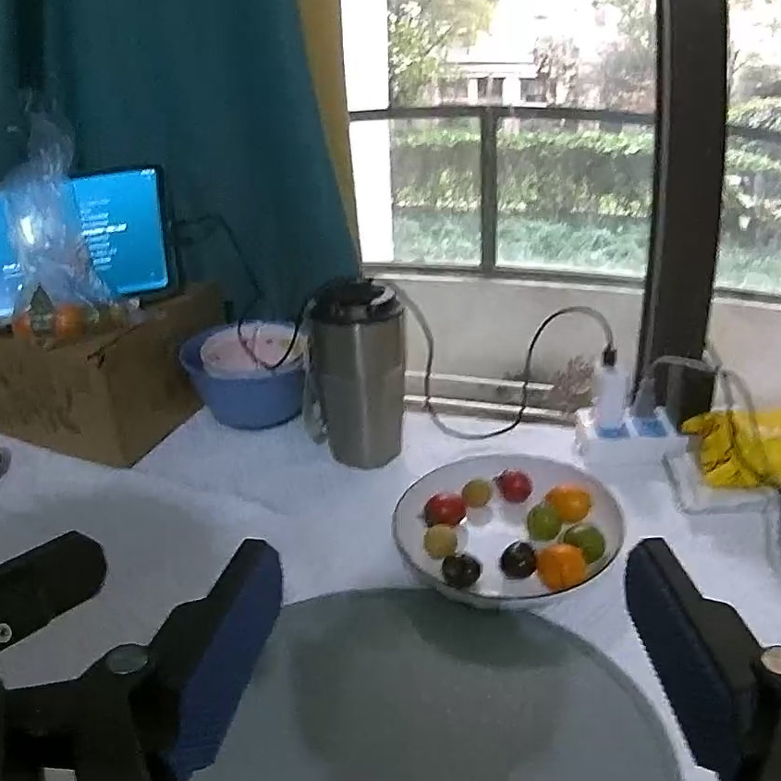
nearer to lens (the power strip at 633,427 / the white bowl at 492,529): The white bowl
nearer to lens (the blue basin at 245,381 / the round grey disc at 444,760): The round grey disc
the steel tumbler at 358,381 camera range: 49.9 centimeters
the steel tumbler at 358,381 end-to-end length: 17.9 centimeters
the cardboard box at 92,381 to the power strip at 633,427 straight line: 53.2 centimeters
